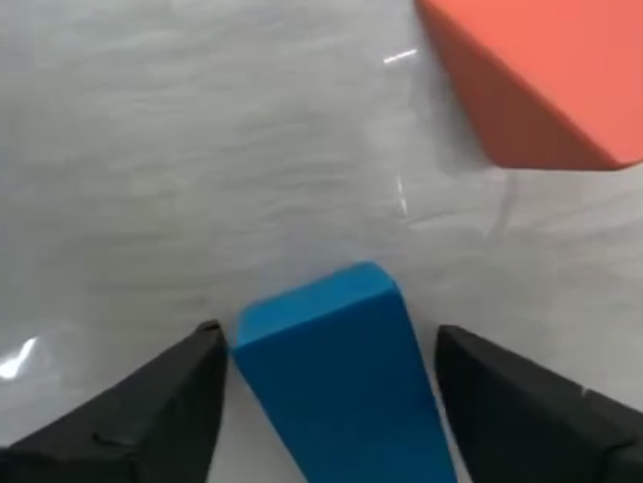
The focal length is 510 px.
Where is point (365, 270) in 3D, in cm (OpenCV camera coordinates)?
(0.9, 0.6, 10.4)

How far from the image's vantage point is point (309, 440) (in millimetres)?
94

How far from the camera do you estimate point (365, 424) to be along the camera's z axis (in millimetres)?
95

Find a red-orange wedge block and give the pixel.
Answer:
(579, 58)

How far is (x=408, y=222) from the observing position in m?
0.11

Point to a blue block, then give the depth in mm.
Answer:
(338, 401), 92 mm

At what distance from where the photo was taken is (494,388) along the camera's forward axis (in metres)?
0.08

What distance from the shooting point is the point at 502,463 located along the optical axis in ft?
0.27

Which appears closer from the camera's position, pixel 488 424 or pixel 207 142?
pixel 488 424

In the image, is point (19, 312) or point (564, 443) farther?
point (19, 312)

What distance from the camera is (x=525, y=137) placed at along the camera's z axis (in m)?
0.09

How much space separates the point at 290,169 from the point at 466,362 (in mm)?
52

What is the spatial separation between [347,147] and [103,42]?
0.180 ft

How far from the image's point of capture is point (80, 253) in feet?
0.35

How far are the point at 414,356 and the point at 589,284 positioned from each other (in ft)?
0.17

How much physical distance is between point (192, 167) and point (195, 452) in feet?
0.19

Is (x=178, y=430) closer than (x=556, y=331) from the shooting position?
Yes

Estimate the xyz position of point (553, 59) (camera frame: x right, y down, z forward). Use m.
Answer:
(0.034, -0.027, 0.078)

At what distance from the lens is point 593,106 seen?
2.81 inches
